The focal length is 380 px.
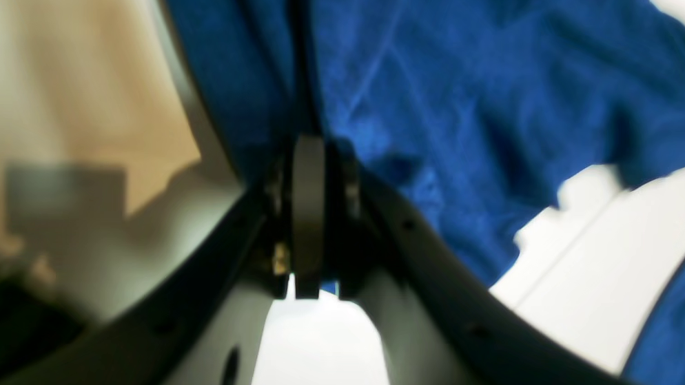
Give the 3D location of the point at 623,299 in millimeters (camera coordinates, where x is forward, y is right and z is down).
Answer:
(274, 196, 76)

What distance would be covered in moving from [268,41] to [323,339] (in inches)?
5.73

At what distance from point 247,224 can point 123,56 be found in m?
0.111

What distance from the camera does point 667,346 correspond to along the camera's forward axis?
0.276m

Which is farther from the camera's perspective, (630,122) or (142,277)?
(630,122)

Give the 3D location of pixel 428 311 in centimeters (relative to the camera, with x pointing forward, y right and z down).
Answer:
(6.2, 1.4, 1.9)

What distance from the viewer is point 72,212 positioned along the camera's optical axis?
0.495 feet

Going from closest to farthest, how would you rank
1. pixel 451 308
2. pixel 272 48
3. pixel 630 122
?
pixel 451 308, pixel 272 48, pixel 630 122

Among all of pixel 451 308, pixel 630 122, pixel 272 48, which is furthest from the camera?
pixel 630 122

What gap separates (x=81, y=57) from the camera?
0.143m

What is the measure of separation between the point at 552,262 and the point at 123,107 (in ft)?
0.842

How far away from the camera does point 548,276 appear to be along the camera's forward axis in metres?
0.249

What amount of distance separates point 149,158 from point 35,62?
0.054 m

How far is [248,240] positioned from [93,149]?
0.113 metres

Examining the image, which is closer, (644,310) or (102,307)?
(102,307)

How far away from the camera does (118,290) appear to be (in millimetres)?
162

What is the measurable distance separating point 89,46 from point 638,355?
1.232 feet

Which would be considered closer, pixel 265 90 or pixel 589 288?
pixel 265 90

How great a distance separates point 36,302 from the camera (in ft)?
0.505

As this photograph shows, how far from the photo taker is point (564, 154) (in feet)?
0.675

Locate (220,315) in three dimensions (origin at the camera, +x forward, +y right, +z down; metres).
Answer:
(0.060, -0.020, 0.020)

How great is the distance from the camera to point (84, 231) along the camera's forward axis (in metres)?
0.154

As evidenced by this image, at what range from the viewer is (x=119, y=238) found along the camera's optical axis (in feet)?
0.520
